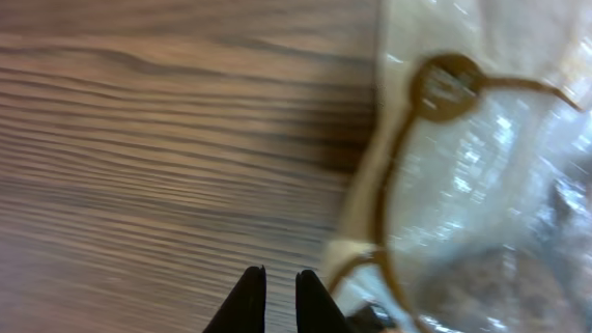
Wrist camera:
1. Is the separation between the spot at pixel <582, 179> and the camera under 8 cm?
No
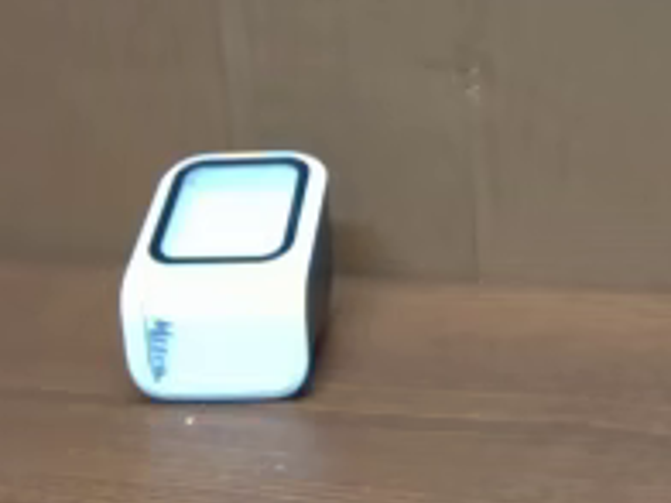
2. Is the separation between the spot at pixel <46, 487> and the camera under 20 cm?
No
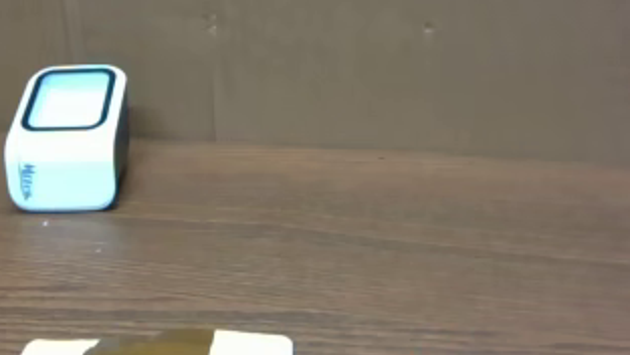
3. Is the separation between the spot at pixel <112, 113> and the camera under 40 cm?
No
